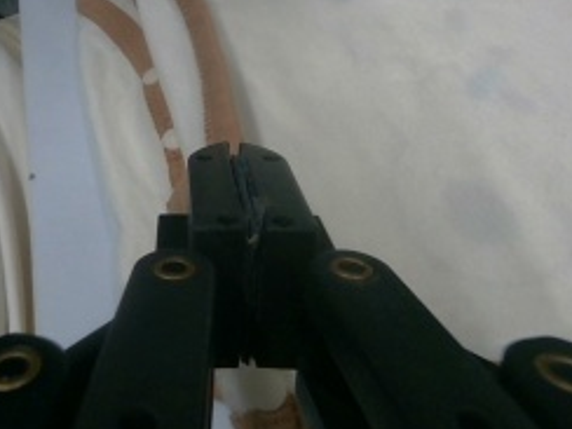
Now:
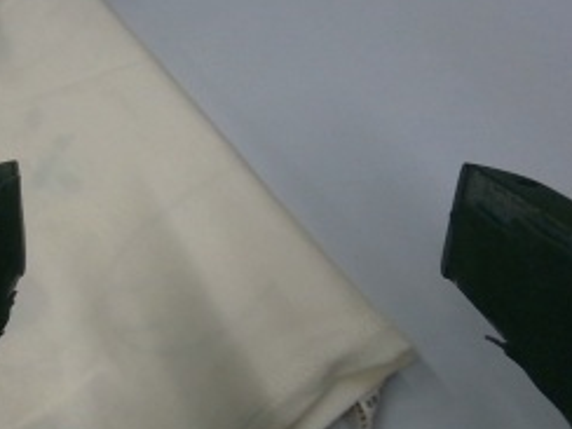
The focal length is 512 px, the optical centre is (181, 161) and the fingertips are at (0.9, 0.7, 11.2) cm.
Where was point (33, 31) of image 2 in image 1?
out of view
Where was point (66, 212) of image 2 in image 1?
[521, 133]
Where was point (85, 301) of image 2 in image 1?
[568, 233]
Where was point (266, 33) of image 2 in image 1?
out of view
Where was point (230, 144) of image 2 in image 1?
out of view
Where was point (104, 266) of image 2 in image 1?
out of view
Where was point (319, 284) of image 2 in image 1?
out of view
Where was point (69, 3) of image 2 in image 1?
out of view
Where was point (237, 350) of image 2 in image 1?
out of view
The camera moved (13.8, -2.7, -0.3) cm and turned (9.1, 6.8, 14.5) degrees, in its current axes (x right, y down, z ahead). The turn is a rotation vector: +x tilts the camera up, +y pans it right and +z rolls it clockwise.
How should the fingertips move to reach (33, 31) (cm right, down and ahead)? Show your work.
Match in image 1: out of view, so can't triangulate
Depth: about 26.3 cm
Right of the camera = (x - centre x) * depth / focal length = (33 - 181) * 26.3 / 512 = -7.6 cm
Down from the camera = (y - centre y) * depth / focal length = (31 - 161) * 26.3 / 512 = -6.7 cm
Offset = (right, down, depth) - fingertips = (-7.6, -6.7, 26.3) - (0.9, 0.7, 11.2) = (-8.5, -7.4, 15.1) cm
Between the fingers? no
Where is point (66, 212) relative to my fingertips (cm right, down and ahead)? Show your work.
Match in image 1: (521, 133)
Lens distortion: small
With the camera's turn undone = (521, 133) rotated by (-9.1, -6.8, -14.5) degrees = (431, 142)
Parallax in x = 431 - 66 = 365 px
Pixels from centre = 431 - 181 = 250 px
Depth = (focal length * move right - pixels from centre * move ahead) / parallax = (512 * 13.8 - 250 * (-0.3)) / 365 = (7065.6 - (-75)) / 365 = 7140.6 / 365 = 19.6 cm
Right of the camera = (x - centre x) * depth / focal length = (66 - 181) * 19.6 / 512 = -4.4 cm
Down from the camera = (y - centre y) * depth / focal length = (212 - 161) * 19.6 / 512 = 2.0 cm
Offset = (right, down, depth) - fingertips = (-4.4, 2.0, 19.6) - (0.9, 0.7, 11.2) = (-5.3, 1.3, 8.4) cm
Between the fingers? no
